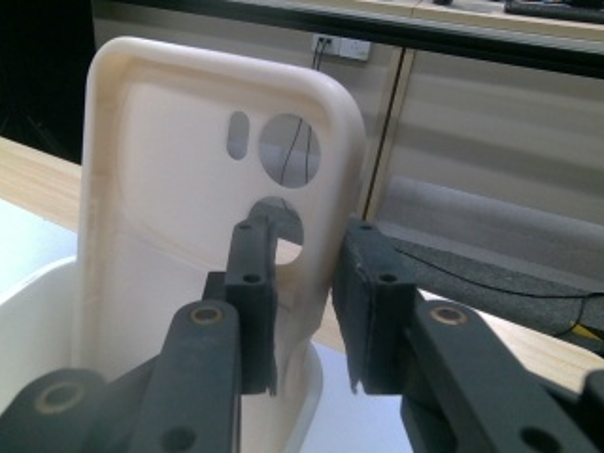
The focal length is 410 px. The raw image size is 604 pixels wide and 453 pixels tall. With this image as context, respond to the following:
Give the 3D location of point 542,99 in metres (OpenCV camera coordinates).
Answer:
(0.621, -0.331, 1.115)

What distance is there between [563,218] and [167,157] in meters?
1.494

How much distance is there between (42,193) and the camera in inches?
14.31

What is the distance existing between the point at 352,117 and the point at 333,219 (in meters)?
0.021

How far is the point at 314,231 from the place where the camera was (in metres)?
0.088

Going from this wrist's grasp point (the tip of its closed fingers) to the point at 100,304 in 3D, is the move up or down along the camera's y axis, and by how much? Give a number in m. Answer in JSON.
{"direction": "down", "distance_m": 0.019}

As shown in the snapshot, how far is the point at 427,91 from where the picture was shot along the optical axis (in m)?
1.203

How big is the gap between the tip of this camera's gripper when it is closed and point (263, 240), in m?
0.025

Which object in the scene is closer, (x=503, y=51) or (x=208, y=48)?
(x=503, y=51)

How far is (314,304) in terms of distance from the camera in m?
0.094

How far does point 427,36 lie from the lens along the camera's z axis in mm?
809

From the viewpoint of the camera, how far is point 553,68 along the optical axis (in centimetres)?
76.5

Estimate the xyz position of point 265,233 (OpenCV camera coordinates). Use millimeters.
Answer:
(-8, 1, 92)

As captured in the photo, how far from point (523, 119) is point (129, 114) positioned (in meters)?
1.260

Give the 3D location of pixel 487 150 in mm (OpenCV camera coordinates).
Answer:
(532, -220, 1228)

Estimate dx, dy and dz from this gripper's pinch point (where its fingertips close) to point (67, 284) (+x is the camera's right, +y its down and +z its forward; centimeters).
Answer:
(-7.4, 1.2, 1.2)

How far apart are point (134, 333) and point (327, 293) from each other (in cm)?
6.7

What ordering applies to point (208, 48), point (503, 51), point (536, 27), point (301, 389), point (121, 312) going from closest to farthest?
point (301, 389), point (121, 312), point (503, 51), point (536, 27), point (208, 48)

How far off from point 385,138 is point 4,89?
1300 millimetres

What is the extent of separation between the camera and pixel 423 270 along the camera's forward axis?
1.462 metres

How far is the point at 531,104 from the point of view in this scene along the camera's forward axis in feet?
3.709

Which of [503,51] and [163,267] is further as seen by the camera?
[503,51]

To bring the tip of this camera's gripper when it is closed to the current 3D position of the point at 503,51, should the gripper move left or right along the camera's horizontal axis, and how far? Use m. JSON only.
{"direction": "right", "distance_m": 0.366}

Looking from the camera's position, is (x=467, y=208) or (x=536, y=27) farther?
(x=467, y=208)

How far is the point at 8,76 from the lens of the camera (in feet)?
4.198

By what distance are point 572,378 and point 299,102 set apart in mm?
277

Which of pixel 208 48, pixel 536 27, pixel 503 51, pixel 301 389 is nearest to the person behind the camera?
pixel 301 389
